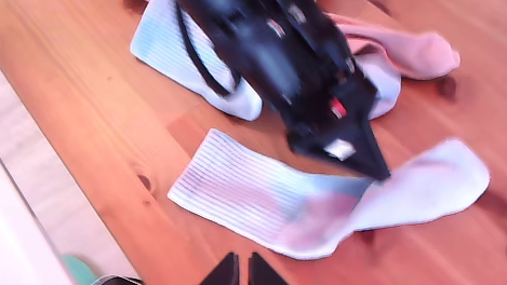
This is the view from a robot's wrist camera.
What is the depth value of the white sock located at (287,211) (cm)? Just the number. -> 37.0
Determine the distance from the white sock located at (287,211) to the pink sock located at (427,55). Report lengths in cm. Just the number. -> 17.0
